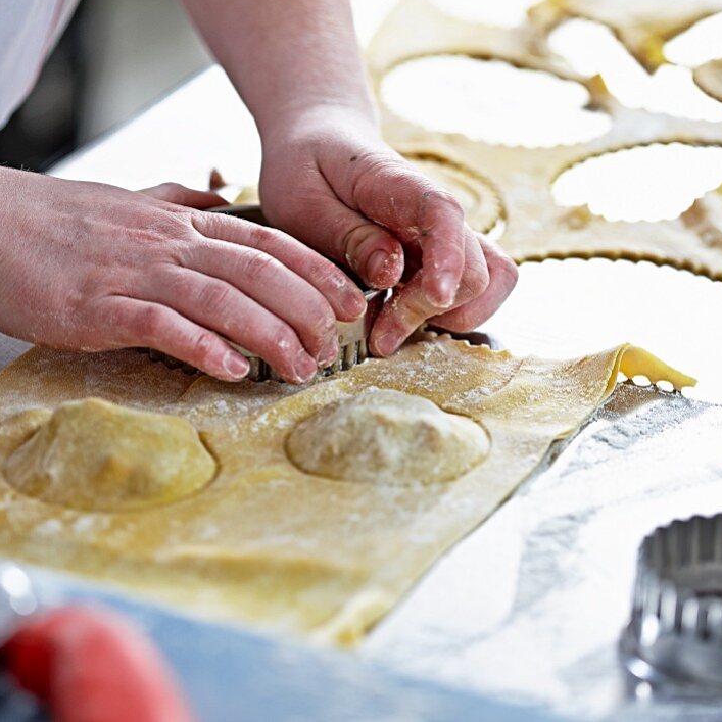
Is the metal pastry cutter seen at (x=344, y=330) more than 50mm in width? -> yes
